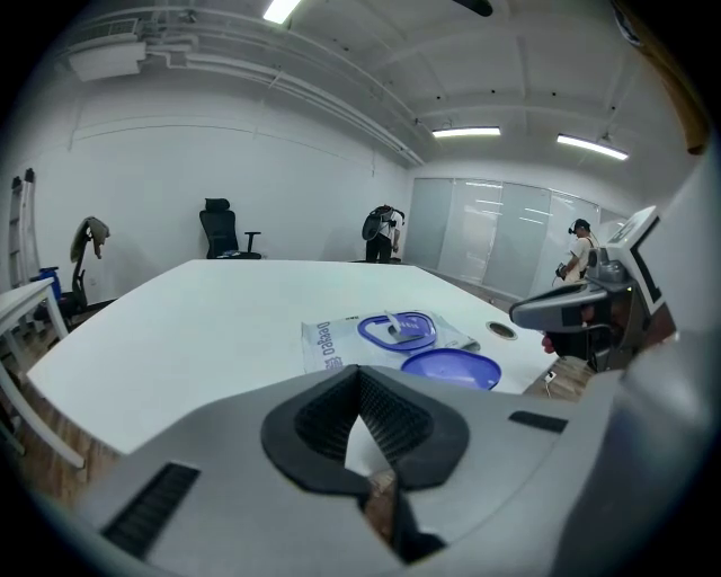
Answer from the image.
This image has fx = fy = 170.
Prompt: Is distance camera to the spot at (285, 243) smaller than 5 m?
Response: Yes

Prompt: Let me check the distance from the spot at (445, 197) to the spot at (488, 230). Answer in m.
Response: Roughly 1.24 m

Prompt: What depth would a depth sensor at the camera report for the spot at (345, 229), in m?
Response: Roughly 3.19 m

